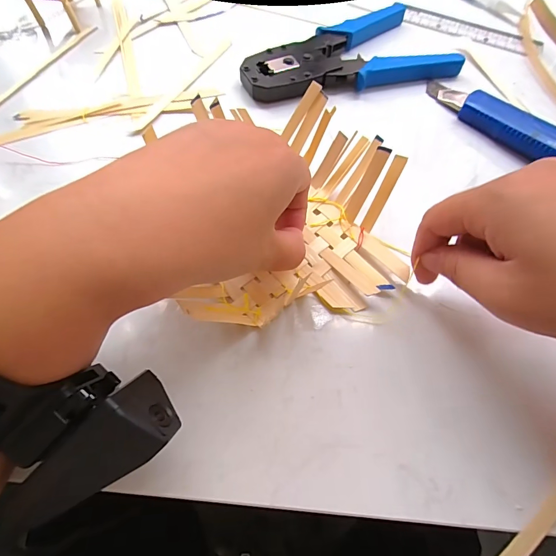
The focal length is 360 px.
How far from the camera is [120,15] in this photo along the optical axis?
0.351 meters

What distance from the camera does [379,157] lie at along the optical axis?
0.708 feet

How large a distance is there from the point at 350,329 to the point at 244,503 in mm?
106

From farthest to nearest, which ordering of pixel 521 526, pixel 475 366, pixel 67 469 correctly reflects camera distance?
pixel 475 366, pixel 521 526, pixel 67 469

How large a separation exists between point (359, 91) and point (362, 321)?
211 millimetres

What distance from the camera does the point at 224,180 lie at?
5.41 inches

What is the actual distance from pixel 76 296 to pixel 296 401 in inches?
4.94

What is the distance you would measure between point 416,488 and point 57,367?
0.562 feet

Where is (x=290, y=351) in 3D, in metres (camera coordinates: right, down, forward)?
(0.007, 0.042, 0.208)

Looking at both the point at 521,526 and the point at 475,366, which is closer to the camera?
the point at 521,526

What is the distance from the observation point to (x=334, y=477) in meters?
0.179

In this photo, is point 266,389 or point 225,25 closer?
point 266,389

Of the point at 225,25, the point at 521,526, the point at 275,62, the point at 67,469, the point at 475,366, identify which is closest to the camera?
the point at 67,469

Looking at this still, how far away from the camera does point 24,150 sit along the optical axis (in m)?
0.266

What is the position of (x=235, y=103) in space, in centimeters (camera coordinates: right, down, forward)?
(-3.6, -14.8, 30.5)

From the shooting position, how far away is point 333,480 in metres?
0.178

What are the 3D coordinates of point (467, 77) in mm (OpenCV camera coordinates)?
(174, -184, 329)

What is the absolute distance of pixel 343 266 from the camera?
9.05 inches

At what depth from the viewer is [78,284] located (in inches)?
4.44

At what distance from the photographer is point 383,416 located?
19.4cm

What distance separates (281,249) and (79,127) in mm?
214

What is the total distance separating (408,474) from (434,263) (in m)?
0.109

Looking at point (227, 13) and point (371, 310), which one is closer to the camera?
point (371, 310)
